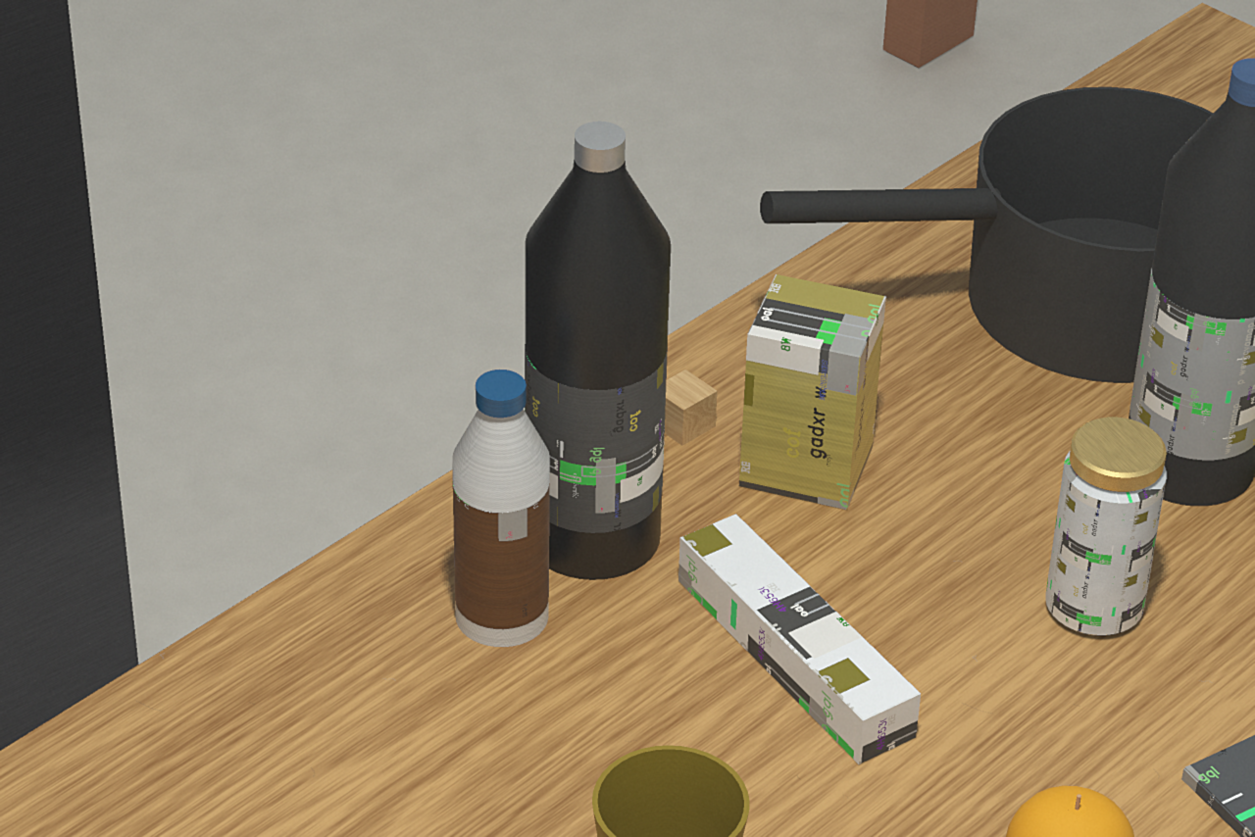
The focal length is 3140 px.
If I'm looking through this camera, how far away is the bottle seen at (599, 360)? 189 centimetres
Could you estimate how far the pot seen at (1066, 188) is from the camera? 230 centimetres
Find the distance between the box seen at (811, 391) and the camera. 201 centimetres
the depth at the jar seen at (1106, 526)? 191 centimetres
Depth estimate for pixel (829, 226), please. 362 centimetres
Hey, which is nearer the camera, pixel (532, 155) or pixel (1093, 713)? Pixel (1093, 713)
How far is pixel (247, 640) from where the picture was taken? 195 centimetres
